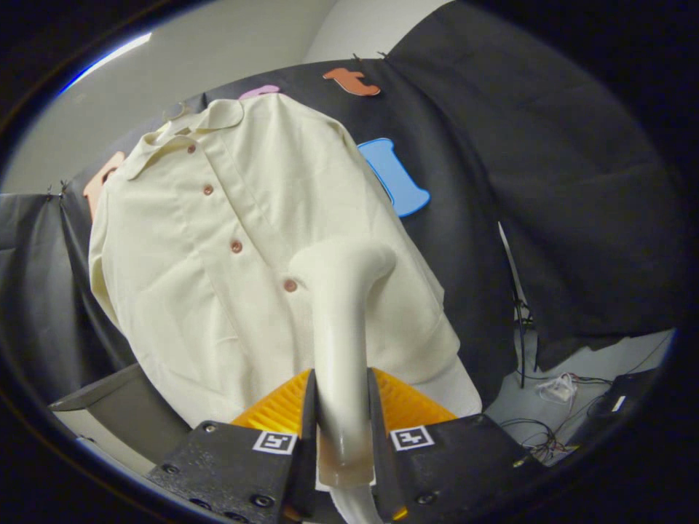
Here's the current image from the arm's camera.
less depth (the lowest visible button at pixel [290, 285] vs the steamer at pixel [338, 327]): the steamer
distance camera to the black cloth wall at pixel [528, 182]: 61 cm
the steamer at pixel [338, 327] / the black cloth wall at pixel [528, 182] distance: 87 cm
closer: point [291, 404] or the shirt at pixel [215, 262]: point [291, 404]
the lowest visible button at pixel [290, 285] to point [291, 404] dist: 17 cm
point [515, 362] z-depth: 95 cm
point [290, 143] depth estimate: 30 cm
